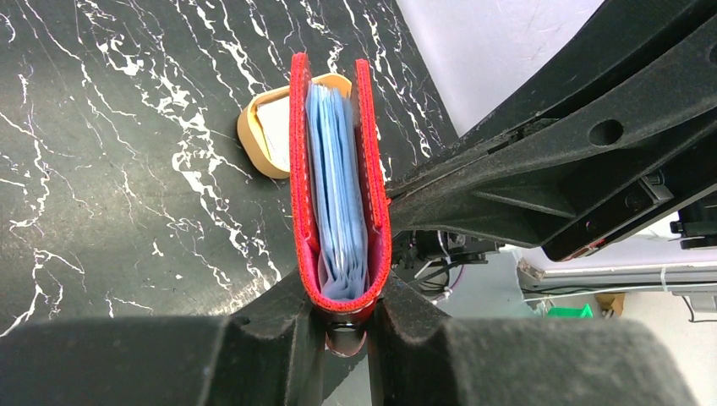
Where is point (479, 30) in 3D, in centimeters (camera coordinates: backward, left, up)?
(-67.3, -23.7, 32.6)

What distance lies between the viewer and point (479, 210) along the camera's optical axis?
0.491 feet

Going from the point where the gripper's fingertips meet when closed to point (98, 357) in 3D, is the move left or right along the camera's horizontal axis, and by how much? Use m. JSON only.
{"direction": "left", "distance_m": 0.019}

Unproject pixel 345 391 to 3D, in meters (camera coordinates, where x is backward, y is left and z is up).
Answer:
(-0.467, 0.008, -0.237)

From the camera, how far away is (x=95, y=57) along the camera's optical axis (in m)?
0.36

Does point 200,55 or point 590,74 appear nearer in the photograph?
point 590,74

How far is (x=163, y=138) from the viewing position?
0.39m

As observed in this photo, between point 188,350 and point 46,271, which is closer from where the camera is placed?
point 188,350

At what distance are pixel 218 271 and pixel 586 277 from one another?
0.70m

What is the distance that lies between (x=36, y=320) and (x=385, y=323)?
360 mm

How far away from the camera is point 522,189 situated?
5.57 inches

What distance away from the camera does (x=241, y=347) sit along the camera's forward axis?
0.04 metres

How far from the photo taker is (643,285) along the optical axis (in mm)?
649

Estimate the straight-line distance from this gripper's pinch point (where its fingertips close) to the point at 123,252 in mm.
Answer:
295

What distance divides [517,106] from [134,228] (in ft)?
1.18

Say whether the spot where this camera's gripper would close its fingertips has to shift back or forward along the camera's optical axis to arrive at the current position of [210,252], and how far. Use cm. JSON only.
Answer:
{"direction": "forward", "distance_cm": 24.9}

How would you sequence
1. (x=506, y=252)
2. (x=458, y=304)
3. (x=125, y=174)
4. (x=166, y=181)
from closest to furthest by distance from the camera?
(x=125, y=174) < (x=166, y=181) < (x=458, y=304) < (x=506, y=252)

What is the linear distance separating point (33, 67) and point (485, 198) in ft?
1.36

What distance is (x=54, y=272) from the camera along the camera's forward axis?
31.3 centimetres

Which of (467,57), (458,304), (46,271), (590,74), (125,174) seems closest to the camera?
(590,74)

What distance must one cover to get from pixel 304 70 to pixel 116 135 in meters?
0.35

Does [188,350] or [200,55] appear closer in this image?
[188,350]

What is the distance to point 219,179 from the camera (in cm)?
42.1

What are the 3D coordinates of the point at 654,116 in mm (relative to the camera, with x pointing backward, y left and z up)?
(-105, -88, 26)

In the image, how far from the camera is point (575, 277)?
0.74 metres

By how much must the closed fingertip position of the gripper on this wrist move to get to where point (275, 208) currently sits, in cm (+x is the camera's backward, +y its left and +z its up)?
(-30.9, 9.4, 1.5)
